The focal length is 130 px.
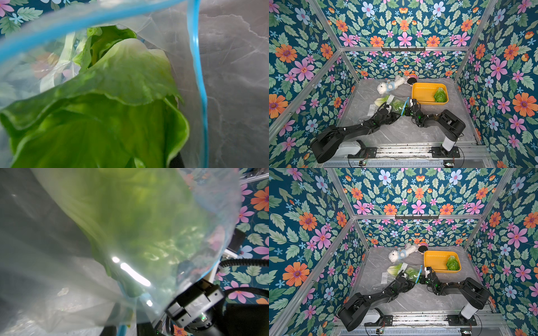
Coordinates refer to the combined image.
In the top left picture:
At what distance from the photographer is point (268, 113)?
9.9cm

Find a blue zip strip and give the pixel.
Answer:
(195,35)

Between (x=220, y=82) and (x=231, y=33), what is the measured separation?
0.198 feet

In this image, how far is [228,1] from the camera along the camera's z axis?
5.99 inches

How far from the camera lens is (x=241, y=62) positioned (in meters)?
0.124

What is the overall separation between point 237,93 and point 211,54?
5.7cm

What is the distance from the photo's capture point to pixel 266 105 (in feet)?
0.333

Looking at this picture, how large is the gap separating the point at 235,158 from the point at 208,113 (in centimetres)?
4.4

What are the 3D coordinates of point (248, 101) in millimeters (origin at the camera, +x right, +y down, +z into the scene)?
(111, 16, 112)

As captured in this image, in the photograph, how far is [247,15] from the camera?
129 mm

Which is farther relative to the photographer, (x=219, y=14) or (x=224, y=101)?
(x=219, y=14)

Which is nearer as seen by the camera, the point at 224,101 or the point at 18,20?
the point at 224,101

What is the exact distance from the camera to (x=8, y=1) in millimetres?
528

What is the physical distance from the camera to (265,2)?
4.62 inches

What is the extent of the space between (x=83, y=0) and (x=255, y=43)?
72.2cm

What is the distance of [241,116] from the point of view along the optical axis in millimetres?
114

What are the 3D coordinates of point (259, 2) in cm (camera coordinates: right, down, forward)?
(14.6, -8.9, 12.2)

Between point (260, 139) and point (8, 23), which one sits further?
point (8, 23)
